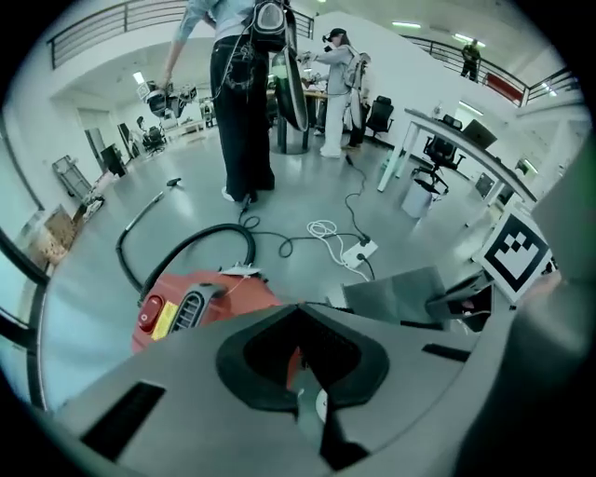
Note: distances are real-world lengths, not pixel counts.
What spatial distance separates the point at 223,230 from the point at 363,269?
802mm

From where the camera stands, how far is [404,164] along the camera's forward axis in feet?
4.874

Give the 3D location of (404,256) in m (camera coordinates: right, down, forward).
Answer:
(0.667, 0.130, 0.736)

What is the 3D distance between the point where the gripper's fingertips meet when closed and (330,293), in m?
0.539

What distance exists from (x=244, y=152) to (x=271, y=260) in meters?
0.608

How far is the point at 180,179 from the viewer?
3.598 feet

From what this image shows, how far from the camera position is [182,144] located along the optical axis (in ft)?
7.455

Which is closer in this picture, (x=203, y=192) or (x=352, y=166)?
(x=203, y=192)

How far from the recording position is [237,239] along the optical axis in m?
0.740

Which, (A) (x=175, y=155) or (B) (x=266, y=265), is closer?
(B) (x=266, y=265)

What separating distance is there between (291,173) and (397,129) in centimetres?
312.1

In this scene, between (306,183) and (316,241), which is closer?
(316,241)

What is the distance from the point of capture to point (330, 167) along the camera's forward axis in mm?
1470

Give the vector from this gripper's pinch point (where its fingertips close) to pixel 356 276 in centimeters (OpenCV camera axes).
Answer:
(28.8, 14.7, 53.8)

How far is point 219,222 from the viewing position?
82.4cm

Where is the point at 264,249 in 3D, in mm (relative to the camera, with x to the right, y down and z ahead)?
(-161, 71, 718)

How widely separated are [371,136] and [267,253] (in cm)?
377.9

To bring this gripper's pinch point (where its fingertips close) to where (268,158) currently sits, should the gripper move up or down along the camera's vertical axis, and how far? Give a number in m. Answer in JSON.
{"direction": "up", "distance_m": 0.598}

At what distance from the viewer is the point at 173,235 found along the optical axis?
0.731 meters

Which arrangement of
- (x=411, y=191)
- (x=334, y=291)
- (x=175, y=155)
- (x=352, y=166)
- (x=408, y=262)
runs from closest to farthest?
1. (x=334, y=291)
2. (x=408, y=262)
3. (x=411, y=191)
4. (x=352, y=166)
5. (x=175, y=155)

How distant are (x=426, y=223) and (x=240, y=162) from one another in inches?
60.07

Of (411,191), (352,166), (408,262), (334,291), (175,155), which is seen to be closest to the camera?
(334,291)

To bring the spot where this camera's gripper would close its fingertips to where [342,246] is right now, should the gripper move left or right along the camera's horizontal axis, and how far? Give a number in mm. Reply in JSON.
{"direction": "right", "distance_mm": 249}

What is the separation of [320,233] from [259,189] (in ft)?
2.010

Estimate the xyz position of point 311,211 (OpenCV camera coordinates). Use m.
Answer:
(0.104, -0.167, 0.939)

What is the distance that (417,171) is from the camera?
1775 mm

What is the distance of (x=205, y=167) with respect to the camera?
4.499 feet
